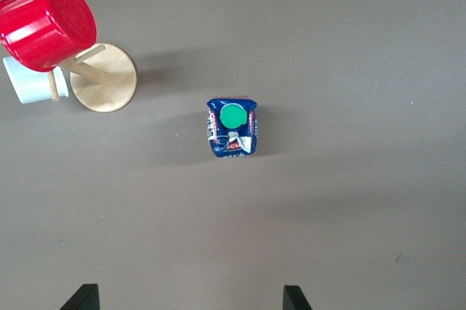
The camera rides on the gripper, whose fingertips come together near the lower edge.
**In the image seen by the wrist camera, must the arm shift upward or downward to aim at the white mug at x=31, y=81? Answer in JSON.**
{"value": "up"}

**Tell me the distance from the camera to the white mug at x=31, y=81. Give it in cm. Answer in JSON.**
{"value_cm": 41.8}

**Would you say the white mug at x=31, y=81 is left or right of the gripper? Answer in JSON.**
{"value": "left"}

